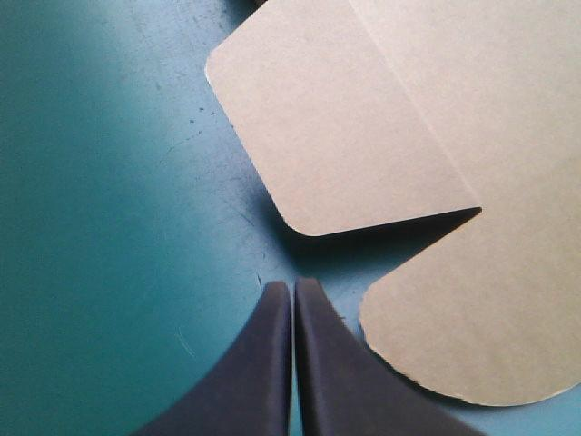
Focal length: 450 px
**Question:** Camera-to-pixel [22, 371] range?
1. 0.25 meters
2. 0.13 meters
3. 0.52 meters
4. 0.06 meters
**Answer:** 1. 0.25 meters

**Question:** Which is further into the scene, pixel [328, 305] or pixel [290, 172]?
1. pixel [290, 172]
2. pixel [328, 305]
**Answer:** 1. pixel [290, 172]

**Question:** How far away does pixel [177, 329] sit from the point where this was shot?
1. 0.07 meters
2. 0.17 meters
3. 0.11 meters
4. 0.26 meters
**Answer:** 4. 0.26 meters

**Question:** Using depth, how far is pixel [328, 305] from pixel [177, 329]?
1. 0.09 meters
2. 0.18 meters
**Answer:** 2. 0.18 meters

